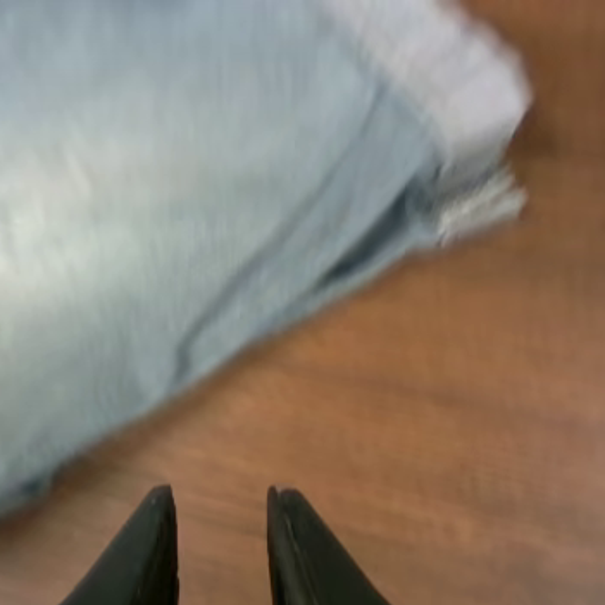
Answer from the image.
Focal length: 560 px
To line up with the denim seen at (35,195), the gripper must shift left.
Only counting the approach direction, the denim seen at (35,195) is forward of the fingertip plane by 174 mm.
